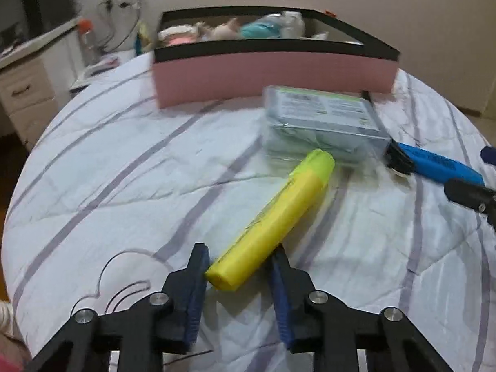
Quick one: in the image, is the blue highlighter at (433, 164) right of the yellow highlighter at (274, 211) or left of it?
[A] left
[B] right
B
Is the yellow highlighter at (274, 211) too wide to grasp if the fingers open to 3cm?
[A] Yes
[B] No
B
